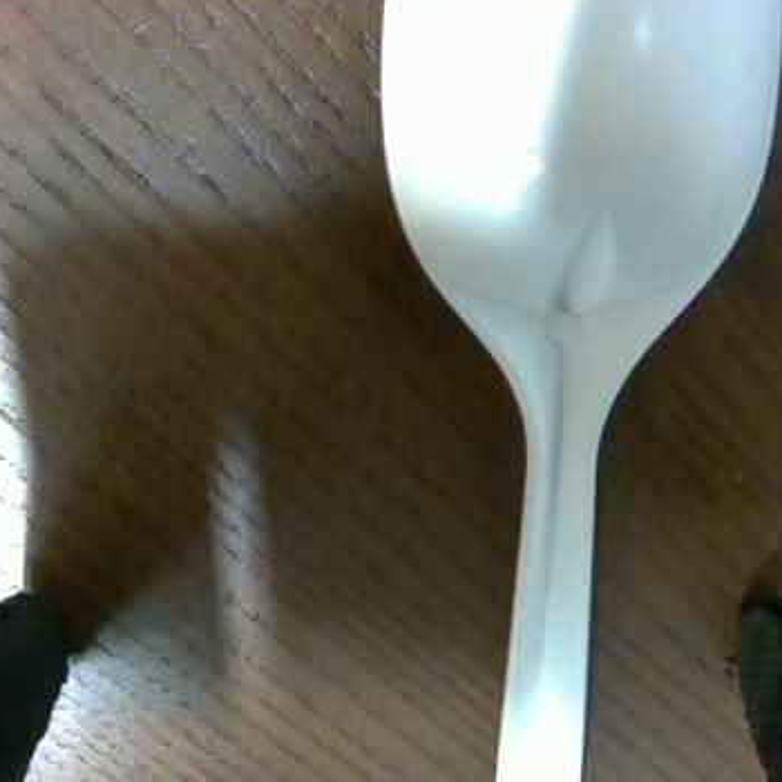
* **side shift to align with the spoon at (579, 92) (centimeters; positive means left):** -1.9
